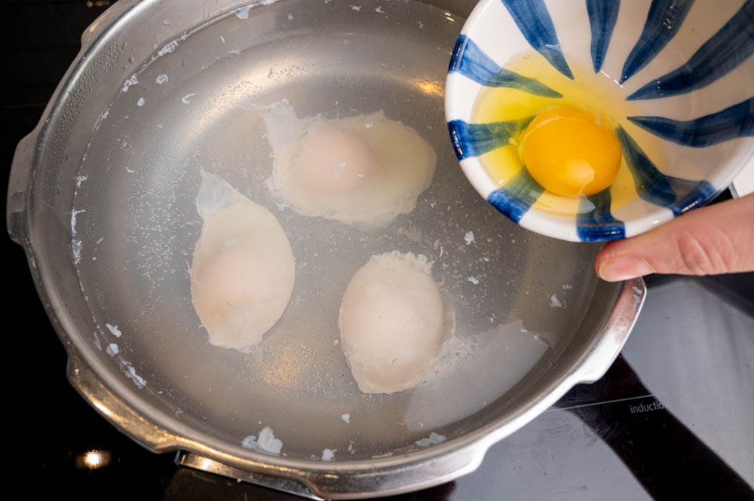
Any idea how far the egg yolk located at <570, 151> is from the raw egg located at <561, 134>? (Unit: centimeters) ~0.8 centimeters
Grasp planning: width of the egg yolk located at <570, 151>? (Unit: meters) ~0.038 meters
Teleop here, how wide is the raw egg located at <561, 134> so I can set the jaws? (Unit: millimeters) ~57 millimeters
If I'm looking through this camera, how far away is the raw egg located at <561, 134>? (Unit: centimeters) ~26.7 centimeters
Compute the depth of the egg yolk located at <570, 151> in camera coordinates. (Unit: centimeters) ~26.3 centimeters
